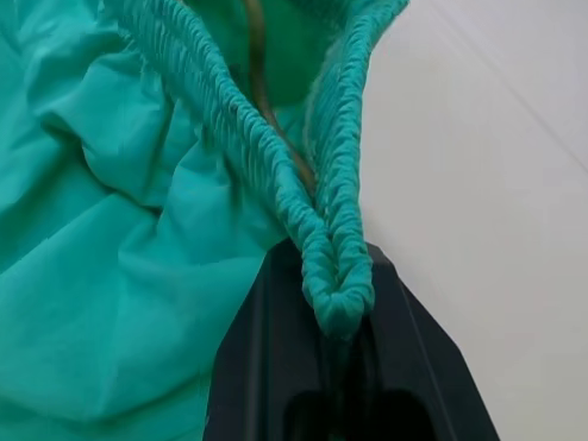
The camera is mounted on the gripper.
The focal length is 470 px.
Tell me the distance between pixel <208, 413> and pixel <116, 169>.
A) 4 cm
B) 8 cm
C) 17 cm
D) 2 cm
B
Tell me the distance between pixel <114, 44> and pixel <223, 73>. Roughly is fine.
5 cm
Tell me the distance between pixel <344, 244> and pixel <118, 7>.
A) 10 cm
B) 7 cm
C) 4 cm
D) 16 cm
A
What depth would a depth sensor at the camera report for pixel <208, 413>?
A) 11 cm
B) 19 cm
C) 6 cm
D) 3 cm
C
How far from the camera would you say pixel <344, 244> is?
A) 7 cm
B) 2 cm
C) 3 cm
A
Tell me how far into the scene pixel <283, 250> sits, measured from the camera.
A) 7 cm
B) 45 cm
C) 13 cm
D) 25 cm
A
